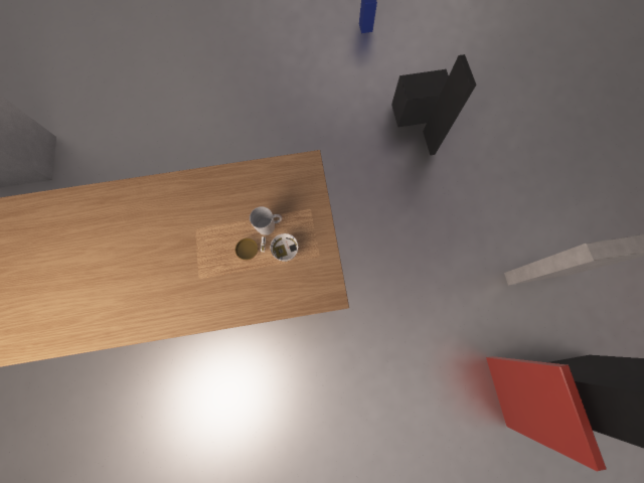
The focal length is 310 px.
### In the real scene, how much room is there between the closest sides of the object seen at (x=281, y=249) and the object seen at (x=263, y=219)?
Around 3.4 cm.

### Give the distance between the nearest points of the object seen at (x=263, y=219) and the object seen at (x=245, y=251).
Around 3.6 cm.

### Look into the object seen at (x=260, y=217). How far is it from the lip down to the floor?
Around 9.6 cm.

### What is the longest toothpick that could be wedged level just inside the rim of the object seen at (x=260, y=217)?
Around 8.1 cm.

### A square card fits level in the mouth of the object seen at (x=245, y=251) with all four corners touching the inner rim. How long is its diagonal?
Around 8.1 cm.

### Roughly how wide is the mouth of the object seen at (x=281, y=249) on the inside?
Around 10.1 cm.

